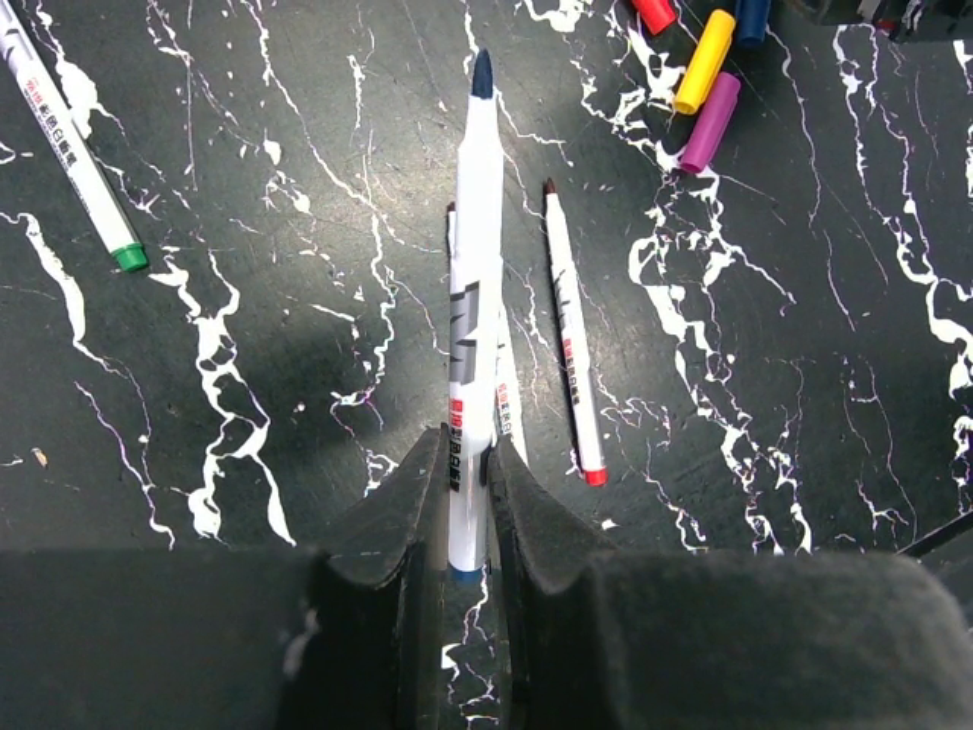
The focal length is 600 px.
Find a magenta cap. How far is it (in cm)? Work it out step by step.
Position in the image: (721, 102)
Edge pixels: (691, 172), (732, 77)
Apparent size = √((732 - 691)² + (172 - 77)²) = 103 px
True size ≈ 4.3 cm
Depth = focal length × true size / apparent size = 600 × 4.3 / 103 = 25.0 cm
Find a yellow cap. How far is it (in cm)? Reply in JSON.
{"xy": [718, 34], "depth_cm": 25.1}
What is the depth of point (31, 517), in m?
0.227
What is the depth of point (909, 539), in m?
0.323
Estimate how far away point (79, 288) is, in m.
0.221
